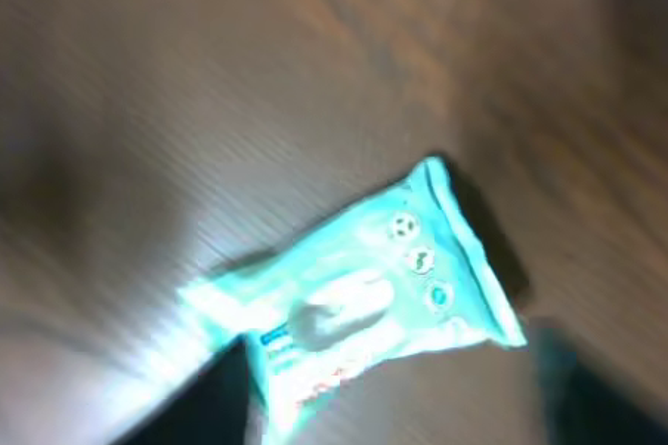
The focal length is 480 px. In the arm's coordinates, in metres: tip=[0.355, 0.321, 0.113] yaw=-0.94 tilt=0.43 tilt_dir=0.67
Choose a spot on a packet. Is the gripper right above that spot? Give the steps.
Packet: at (379, 293)
Spot straight below the gripper: (387, 271)
Error right in the image ≈ -0.003 m
Error up in the image ≈ -0.010 m
Image right, in the arm's axes = (cos(yaw), sin(yaw)) = (cos(-0.94), sin(-0.94)) = (0.590, -0.808)
Image up, in the arm's axes = (-sin(yaw), cos(yaw)) = (0.808, 0.590)
Move = error right × image right + error up × image up = -0.003 × (0.590, -0.808) + (-0.010) × (0.808, 0.590) = (-0.010, -0.003) m
New position = tip + move = (0.355, 0.321) + (-0.010, -0.003) = (0.345, 0.318) m
Length of the move = √((-0.010)² + (-0.003)²) = 0.010 m
Lined up (within 0.02 m)? 0.010 < 0.02, so yes
